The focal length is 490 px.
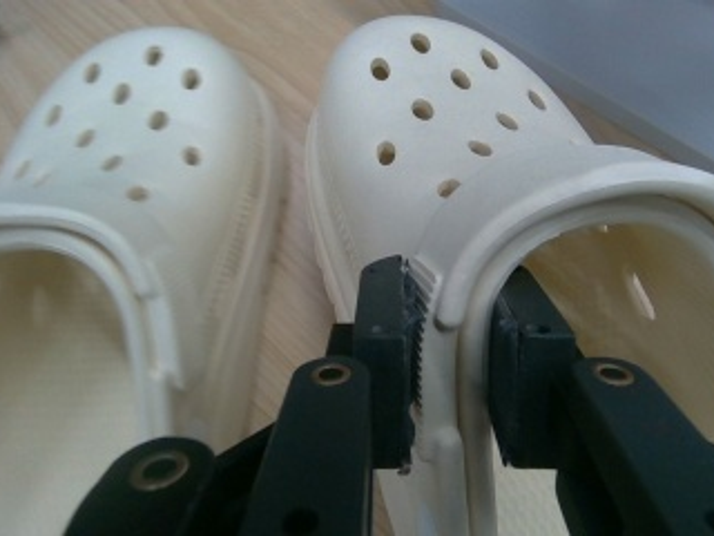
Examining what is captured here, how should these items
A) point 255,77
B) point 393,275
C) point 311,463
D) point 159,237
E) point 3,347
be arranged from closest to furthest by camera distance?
point 311,463
point 393,275
point 159,237
point 3,347
point 255,77

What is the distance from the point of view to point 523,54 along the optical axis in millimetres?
259

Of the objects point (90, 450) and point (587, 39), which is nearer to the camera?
point (90, 450)

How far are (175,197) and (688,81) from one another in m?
0.260

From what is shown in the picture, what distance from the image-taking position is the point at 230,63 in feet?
0.671

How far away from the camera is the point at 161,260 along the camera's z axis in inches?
5.17

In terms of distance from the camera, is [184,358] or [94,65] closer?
[184,358]

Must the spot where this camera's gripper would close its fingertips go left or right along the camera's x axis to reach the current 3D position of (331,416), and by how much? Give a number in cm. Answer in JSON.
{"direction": "left", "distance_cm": 2.2}

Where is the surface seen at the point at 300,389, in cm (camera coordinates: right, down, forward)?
(-0.8, 1.7, 6.8)

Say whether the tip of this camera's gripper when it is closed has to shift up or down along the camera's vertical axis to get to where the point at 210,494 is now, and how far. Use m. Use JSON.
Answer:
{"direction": "down", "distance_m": 0.019}

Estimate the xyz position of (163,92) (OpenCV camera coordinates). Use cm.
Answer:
(-7.2, -6.6, 19.0)

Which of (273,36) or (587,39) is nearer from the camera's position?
(587,39)

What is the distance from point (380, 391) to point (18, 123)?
0.286m

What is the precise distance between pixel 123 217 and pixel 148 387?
4.5cm

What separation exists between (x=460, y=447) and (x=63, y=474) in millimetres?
184

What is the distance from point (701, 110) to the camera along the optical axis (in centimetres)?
23.5

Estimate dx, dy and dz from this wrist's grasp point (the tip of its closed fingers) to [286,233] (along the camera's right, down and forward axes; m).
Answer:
(-0.052, -0.023, 0.125)

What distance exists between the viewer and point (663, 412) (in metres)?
0.058

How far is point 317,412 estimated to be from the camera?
6.3cm

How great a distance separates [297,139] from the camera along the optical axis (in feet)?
0.839

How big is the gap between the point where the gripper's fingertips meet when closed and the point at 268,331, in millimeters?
125

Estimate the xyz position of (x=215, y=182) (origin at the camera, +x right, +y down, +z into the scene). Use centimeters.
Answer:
(-5.0, -3.1, 17.9)

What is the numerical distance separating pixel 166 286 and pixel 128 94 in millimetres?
105

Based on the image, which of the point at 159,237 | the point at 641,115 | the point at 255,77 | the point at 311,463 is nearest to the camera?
the point at 311,463

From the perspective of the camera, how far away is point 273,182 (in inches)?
9.04

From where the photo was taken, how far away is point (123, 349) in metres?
0.216

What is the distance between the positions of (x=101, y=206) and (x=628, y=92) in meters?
0.249
